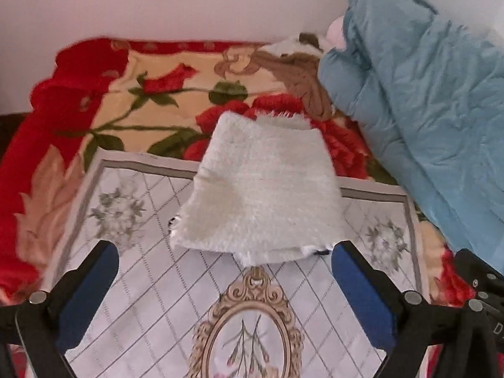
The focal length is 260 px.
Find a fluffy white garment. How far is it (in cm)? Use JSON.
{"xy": [262, 186], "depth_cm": 41.7}
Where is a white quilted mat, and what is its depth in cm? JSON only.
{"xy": [179, 302], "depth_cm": 42.4}
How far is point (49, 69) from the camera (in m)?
0.97
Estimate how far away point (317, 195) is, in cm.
40.6
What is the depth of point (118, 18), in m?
0.80
